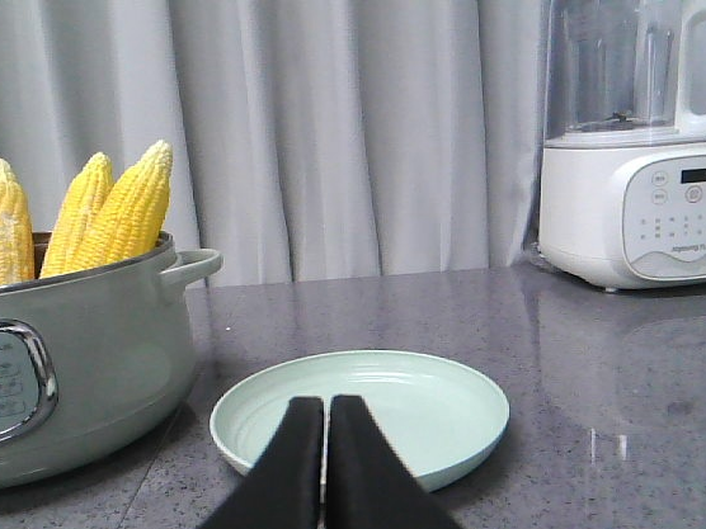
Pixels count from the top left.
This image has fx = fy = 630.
how much to nudge the hand left or right for the pot seen at (48, 367)
A. 16.3 centimeters left B. 16.3 centimeters right
A.

From the jaws, how far left or right is the green plate seen at (429, 407)?
A. 7.6 centimeters left B. 7.6 centimeters right
B.

Along the gripper's pointing direction, how far is the fingertip plane from the green plate seen at (429, 407)?
A. 49.5 centimeters B. 29.1 centimeters
B.

Tell me whether the jaws would still fall short of the pot seen at (48, 367) once pushed 30 centimeters along their axis.
A. No B. Yes
A.

